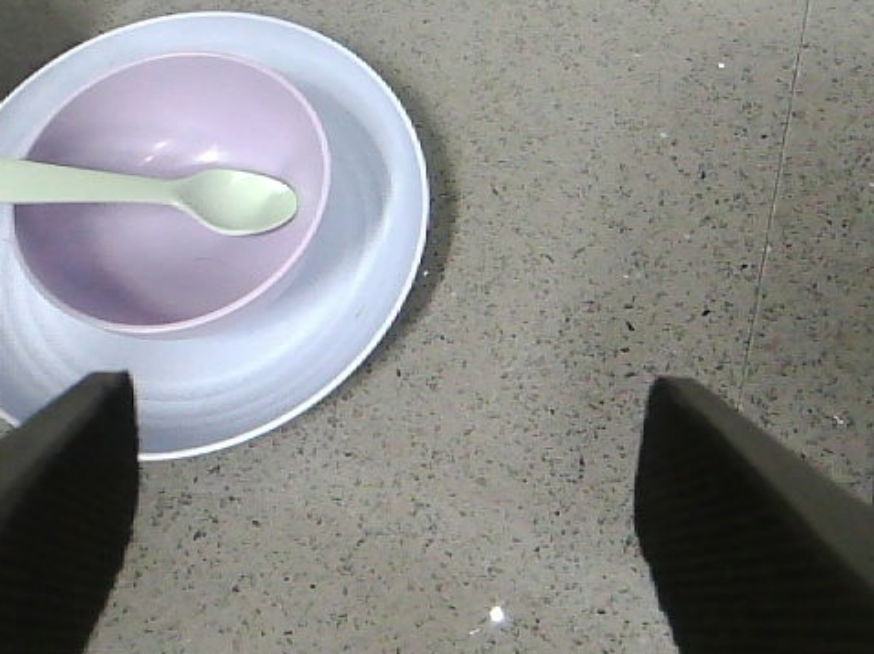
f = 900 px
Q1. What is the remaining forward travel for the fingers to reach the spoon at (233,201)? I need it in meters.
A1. ~0.282 m

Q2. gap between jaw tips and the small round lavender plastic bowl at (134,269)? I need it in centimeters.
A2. ~30.5 cm

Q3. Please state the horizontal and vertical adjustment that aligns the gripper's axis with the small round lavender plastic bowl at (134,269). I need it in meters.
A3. 0.113 m left, then 0.097 m down

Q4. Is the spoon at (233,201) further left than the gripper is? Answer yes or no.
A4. yes

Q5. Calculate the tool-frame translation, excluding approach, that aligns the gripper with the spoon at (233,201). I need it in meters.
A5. 0.070 m left, then 0.071 m down

